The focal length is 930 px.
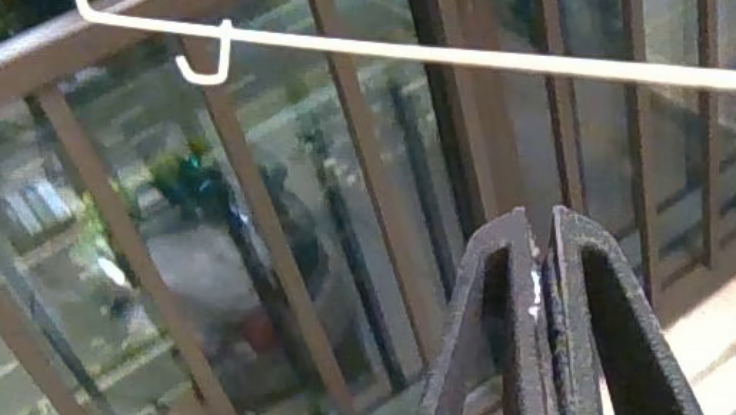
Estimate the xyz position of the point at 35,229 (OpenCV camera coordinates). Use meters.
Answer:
(-0.299, 0.022, 0.880)

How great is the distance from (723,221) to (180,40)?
95.1 centimetres

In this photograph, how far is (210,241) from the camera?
98.4 centimetres

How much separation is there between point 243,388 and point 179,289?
168 mm

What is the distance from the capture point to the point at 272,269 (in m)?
1.040

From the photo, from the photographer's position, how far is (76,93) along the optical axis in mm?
845

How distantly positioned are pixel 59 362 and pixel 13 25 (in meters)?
0.334

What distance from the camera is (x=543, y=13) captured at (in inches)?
41.99

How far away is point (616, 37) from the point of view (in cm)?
114.6

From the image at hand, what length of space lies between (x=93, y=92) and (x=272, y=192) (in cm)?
22.0

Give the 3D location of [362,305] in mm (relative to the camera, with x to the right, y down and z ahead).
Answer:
(-4, 119, 1134)

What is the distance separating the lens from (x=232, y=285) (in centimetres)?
102.4

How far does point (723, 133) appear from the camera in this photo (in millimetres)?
1343

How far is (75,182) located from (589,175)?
2.159ft

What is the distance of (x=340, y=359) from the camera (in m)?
1.153

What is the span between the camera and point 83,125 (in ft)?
2.827

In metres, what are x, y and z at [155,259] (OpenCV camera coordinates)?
(-0.210, 0.054, 0.963)
